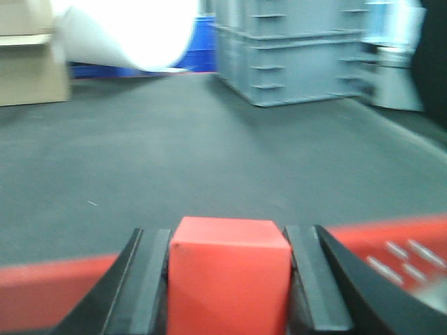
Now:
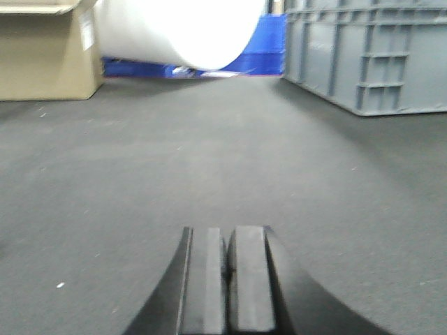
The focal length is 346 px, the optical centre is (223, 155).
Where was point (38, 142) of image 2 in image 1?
[153, 164]
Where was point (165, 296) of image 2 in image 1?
on the gripper
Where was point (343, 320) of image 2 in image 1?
on the gripper
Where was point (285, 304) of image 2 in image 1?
on the gripper
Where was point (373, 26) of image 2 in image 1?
out of view
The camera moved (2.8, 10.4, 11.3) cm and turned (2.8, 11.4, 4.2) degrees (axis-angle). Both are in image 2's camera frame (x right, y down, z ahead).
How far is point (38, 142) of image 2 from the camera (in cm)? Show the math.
Same point in image 1: (153, 164)
Lens distortion: small
With the camera's turn undone = (153, 164) rotated by (-2.8, -11.4, -4.2) degrees = (79, 190)
Disparity in y = 190 − 142 = 48 px
Pixels from centre = 190 − 155 = 35 px
Depth = (focal length × move down − pixels from centre × move ahead) / disparity = (346 × 10.4 − 35 × 11.3) / 48 = (3598.4 − 395.5) / 48 = 3202.9 / 48 = 66.7 cm
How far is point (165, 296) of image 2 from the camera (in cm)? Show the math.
Same point in image 1: it moves with the camera, so can't triangulate
Depth ≈ 7.6 cm
